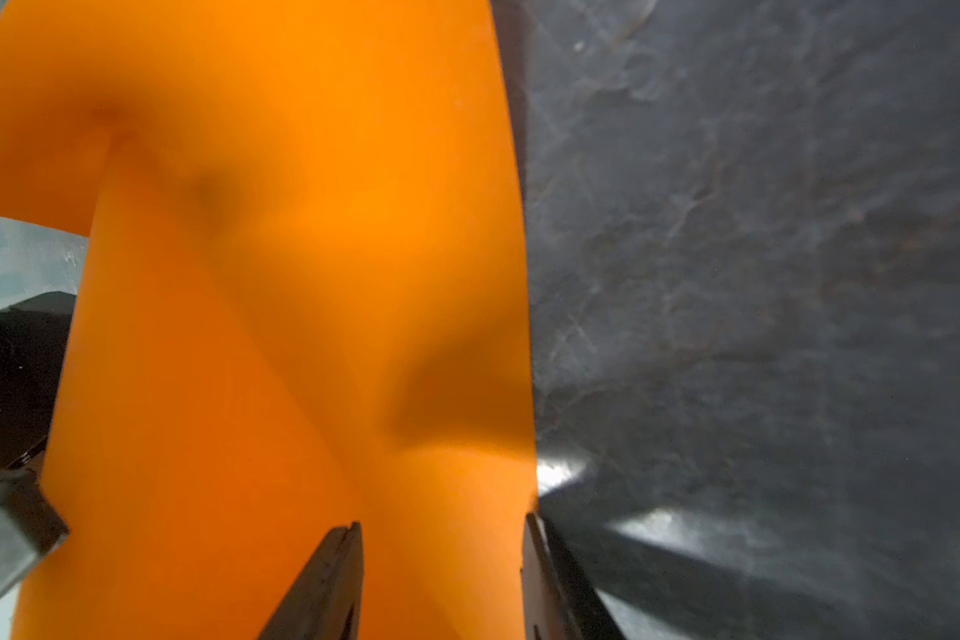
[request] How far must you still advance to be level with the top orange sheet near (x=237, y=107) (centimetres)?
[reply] 3.3cm
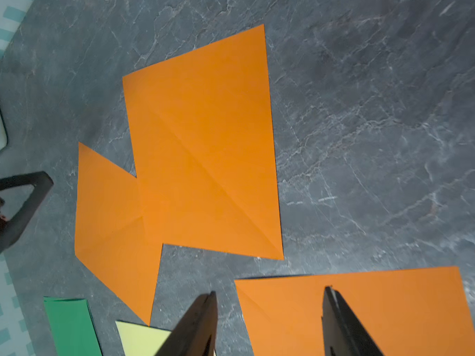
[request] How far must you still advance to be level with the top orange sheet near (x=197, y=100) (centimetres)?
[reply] 17.9cm
